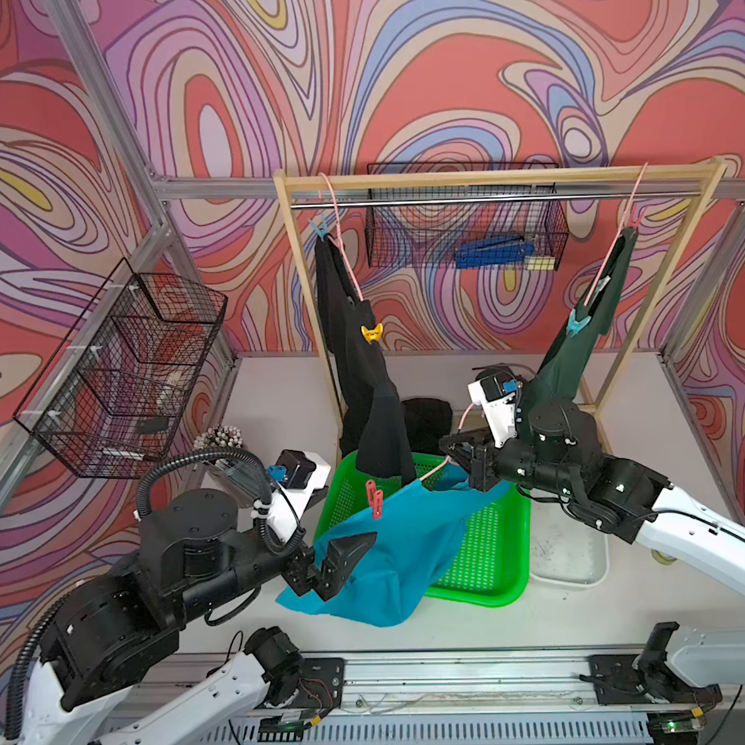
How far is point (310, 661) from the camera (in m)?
0.765
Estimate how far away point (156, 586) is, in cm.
38.6
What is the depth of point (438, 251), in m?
1.051
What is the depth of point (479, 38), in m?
0.758
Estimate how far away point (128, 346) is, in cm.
80.5
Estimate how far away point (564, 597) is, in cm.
83.8
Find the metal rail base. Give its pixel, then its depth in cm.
(428, 703), 74.3 cm
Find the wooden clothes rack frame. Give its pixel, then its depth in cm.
(286, 182), 60.6 cm
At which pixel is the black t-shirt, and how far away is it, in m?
(378, 430), 0.681 m
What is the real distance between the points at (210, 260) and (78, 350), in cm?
40.6
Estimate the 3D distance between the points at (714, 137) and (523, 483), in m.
0.771
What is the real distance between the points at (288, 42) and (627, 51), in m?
0.562
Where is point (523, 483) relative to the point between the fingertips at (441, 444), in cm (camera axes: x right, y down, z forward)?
10.2, 4.0, -9.3
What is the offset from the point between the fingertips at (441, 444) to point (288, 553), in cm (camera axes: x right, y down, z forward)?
-16.2, 9.2, -20.4
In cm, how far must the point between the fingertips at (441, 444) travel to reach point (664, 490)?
29.8
